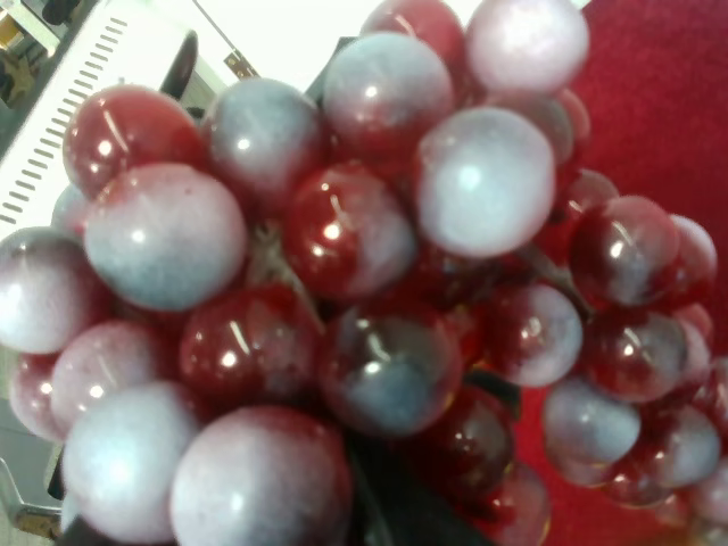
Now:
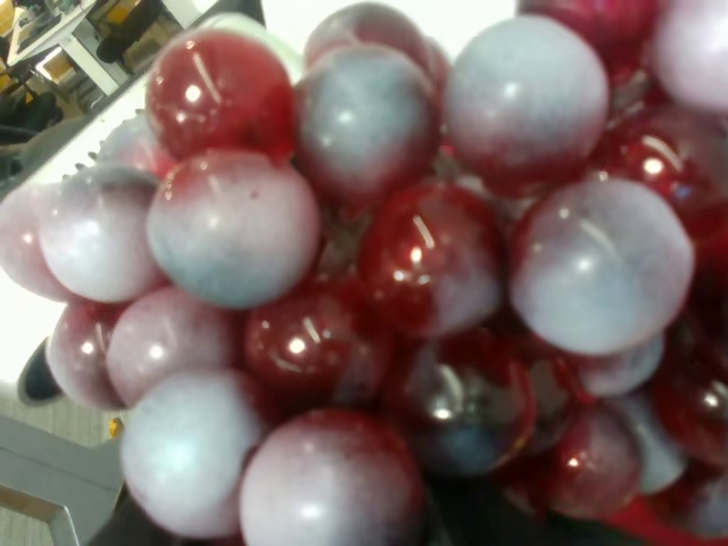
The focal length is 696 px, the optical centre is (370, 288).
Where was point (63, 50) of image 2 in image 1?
[10, 16]
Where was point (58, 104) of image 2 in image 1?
[10, 68]
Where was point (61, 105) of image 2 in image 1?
[13, 69]
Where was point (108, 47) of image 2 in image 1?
[54, 10]
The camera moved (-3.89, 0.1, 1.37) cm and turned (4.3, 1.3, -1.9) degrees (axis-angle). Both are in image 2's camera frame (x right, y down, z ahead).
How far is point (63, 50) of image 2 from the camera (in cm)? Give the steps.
Match in image 1: (10, 16)
Lens distortion: small
Corrected for the turn = (10, 16) rotated by (-4.3, -1.3, 1.9) degrees = (8, 60)
Disparity in x = 8 - 63 = -55 px
Pixels from centre = 8 - 370 = -362 px
Depth = (focal length * move right - pixels from centre * move ahead) / disparity = (696 * (-3.89) - (-362) * 1.37) / (-55) = (-2707.44 - (-495.94)) / (-55) = -2211.5 / (-55) = 40.2 cm
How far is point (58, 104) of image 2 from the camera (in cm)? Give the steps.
Match in image 1: (10, 68)
Lens distortion: small
Corrected for the turn = (10, 68) rotated by (-4.3, -1.3, 1.9) degrees = (4, 110)
Disparity in x = 4 - 58 = -54 px
Pixels from centre = 4 - 370 = -366 px
Depth = (focal length * move right - pixels from centre * move ahead) / disparity = (696 * (-3.89) - (-366) * 1.37) / (-54) = (-2707.44 - (-501.42)) / (-54) = -2206.02 / (-54) = 40.9 cm
